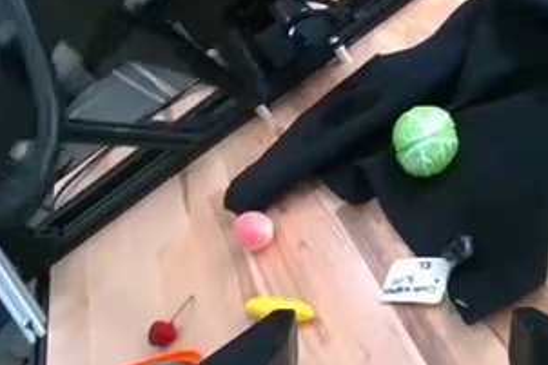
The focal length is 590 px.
Consider two statements: the pink ball located at (254, 227) is to the right of the lime-green ball located at (423, 129), and the pink ball located at (254, 227) is to the left of the lime-green ball located at (423, 129). Which statement holds, the first claim or the second claim?

The second claim

Does nudging the pink ball located at (254, 227) on its left side, as the camera sees it, move it closer or farther, relative to the lime-green ball located at (423, 129)?

Closer

If a marble started at the black cloth located at (516, 66) and rolled straight toward the right edge of the photo, would it cross the photo's centre line?

No

